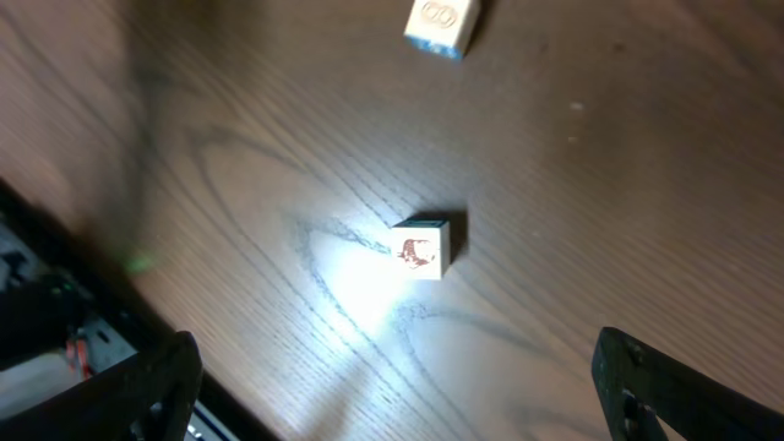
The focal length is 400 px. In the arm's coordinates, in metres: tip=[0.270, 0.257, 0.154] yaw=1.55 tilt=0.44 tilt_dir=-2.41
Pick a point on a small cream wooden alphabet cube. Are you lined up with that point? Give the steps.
Small cream wooden alphabet cube: pixel (420, 237)
Spot straight below the gripper: (469, 246)
Gap right in the picture ≈ -0.024 m
Gap up in the picture ≈ 0.008 m
Picture right, in the arm's axes = (cos(yaw), sin(yaw)) = (cos(1.55), sin(1.55)) = (0.021, 1.000)
Picture up, in the arm's axes = (-sin(yaw), cos(yaw)) = (-1.000, 0.021)
Move = gap right · picture right + gap up · picture up = -0.024 · (0.021, 1.000) + 0.008 · (-1.000, 0.021) = (-0.009, -0.024) m
Goal = tip + move = (0.270, 0.257) + (-0.009, -0.024) = (0.261, 0.233) m
Length of the move = √((-0.009)² + (-0.024)²) = 0.026 m
Lined up (within 0.02 m)? 0.026 ≥ 0.02, so no
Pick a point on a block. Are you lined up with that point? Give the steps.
Block: pixel (442, 20)
Spot straight below the gripper: (469, 246)
Gap right in the picture ≈ -0.014 m
Gap up in the picture ≈ 0.126 m
Picture right, in the arm's axes = (cos(yaw), sin(yaw)) = (cos(1.55), sin(1.55)) = (0.021, 1.000)
Picture up, in the arm's axes = (-sin(yaw), cos(yaw)) = (-1.000, 0.021)
Move = gap right · picture right + gap up · picture up = -0.014 · (0.021, 1.000) + 0.126 · (-1.000, 0.021) = (-0.126, -0.011) m
Goal = tip + move = (0.270, 0.257) + (-0.126, -0.011) = (0.144, 0.246) m
Length of the move = √((-0.126)² + (-0.011)²) = 0.126 m
Lined up (within 0.02 m)? 0.126 ≥ 0.02, so no
